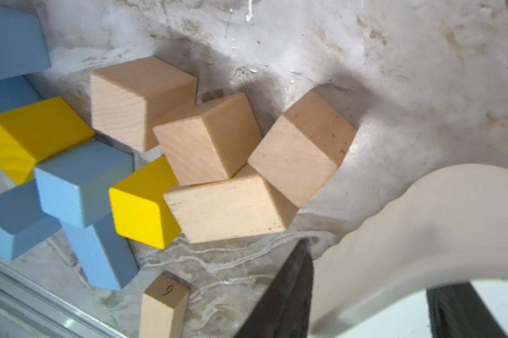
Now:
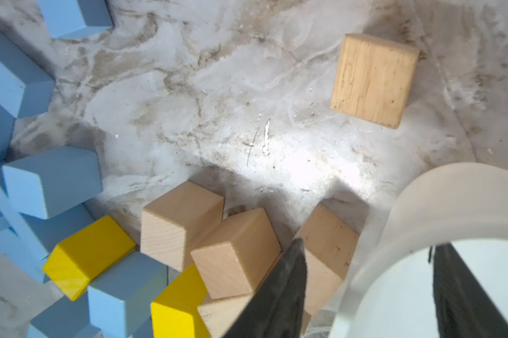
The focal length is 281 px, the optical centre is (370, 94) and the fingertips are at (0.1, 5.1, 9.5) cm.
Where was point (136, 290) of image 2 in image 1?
[94, 177]
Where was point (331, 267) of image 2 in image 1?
[325, 150]
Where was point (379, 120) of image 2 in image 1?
out of view
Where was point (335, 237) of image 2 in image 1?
[329, 124]
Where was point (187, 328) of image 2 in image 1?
[152, 218]
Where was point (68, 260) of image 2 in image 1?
[8, 137]
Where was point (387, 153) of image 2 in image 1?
[402, 26]
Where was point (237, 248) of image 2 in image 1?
[209, 125]
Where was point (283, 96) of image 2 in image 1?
out of view
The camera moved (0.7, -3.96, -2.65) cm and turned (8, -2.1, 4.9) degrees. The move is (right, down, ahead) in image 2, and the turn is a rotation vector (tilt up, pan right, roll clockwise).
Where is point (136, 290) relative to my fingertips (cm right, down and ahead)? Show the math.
Match in image 1: (94, 177)
Lens distortion: small, but non-square pixels can throw off triangulation
Depth ≈ 18.0 cm
Right of the camera ≈ -15.1 cm
Down from the camera ≈ 11.8 cm
From the fingertips = (right, down, depth) − fingertips = (-15.1, 11.8, 18.0) − (0.1, 5.1, 9.5) = (-15.2, 6.7, 8.5) cm
Between the fingers? no
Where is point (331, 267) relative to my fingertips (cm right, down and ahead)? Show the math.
Match in image 1: (325, 150)
Lens distortion: small, but non-square pixels can throw off triangulation
Depth ≈ 13.2 cm
Right of the camera ≈ -1.8 cm
Down from the camera ≈ 7.6 cm
From the fingertips = (right, down, depth) − fingertips = (-1.8, 7.6, 13.2) − (0.1, 5.1, 9.5) = (-1.9, 2.5, 3.7) cm
Between the fingers? no
